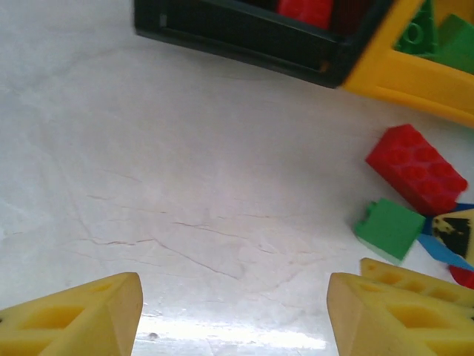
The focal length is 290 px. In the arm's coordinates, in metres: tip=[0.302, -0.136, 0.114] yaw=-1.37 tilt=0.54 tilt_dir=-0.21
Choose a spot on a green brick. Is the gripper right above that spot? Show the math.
Green brick: pixel (418, 40)
Spot straight below the gripper: (199, 239)
Error right in the picture ≈ 0.135 m
Error up in the picture ≈ 0.126 m
Picture right, in the arm's axes = (cos(yaw), sin(yaw)) = (cos(-1.37), sin(-1.37)) = (0.199, -0.980)
Picture up, in the arm's axes = (-sin(yaw), cos(yaw)) = (0.980, 0.199)
Move = error right · picture right + error up · picture up = 0.135 · (0.199, -0.980) + 0.126 · (0.980, 0.199) = (0.150, -0.107) m
New position = tip + move = (0.302, -0.136) + (0.150, -0.107) = (0.452, -0.243) m
Distance to move = √(0.150² + (-0.107)²) = 0.184 m
Lined up (within 0.02 m)? 0.184 ≥ 0.02, so no
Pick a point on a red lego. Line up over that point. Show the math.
Red lego: pixel (402, 157)
Spot straight below the gripper: (199, 239)
Error right in the picture ≈ 0.130 m
Error up in the picture ≈ 0.052 m
Picture right, in the arm's axes = (cos(yaw), sin(yaw)) = (cos(-1.37), sin(-1.37)) = (0.199, -0.980)
Picture up, in the arm's axes = (-sin(yaw), cos(yaw)) = (0.980, 0.199)
Move = error right · picture right + error up · picture up = 0.130 · (0.199, -0.980) + 0.052 · (0.980, 0.199) = (0.077, -0.117) m
New position = tip + move = (0.302, -0.136) + (0.077, -0.117) = (0.379, -0.253) m
Distance to move = √(0.077² + (-0.117)²) = 0.140 m
Lined up before moving (within 0.02 m)? 0.140 ≥ 0.02, so no
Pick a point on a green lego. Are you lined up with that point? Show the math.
Green lego: pixel (390, 228)
Spot straight below the gripper: (199, 239)
Error right in the picture ≈ 0.115 m
Error up in the picture ≈ 0.006 m
Picture right, in the arm's axes = (cos(yaw), sin(yaw)) = (cos(-1.37), sin(-1.37)) = (0.199, -0.980)
Picture up, in the arm's axes = (-sin(yaw), cos(yaw)) = (0.980, 0.199)
Move = error right · picture right + error up · picture up = 0.115 · (0.199, -0.980) + 0.006 · (0.980, 0.199) = (0.029, -0.112) m
New position = tip + move = (0.302, -0.136) + (0.029, -0.112) = (0.331, -0.248) m
Distance to move = √(0.029² + (-0.112)²) = 0.116 m
Lined up (within 0.02 m)? 0.116 ≥ 0.02, so no
